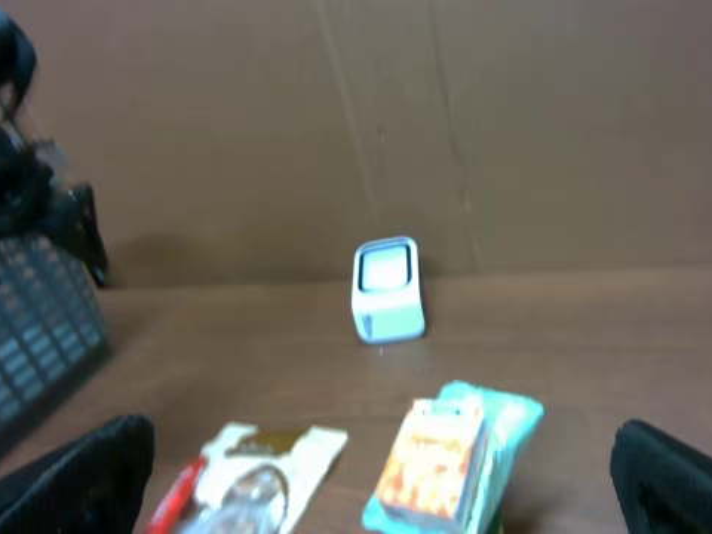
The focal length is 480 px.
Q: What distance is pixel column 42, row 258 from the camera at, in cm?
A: about 66.9 centimetres
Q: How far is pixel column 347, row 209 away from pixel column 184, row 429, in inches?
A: about 14.9 inches
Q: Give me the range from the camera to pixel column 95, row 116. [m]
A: about 0.852 metres
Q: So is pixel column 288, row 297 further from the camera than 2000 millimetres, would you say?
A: no
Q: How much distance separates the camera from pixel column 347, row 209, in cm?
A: about 75.1 centimetres
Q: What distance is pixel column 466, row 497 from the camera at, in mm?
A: about 278 millimetres
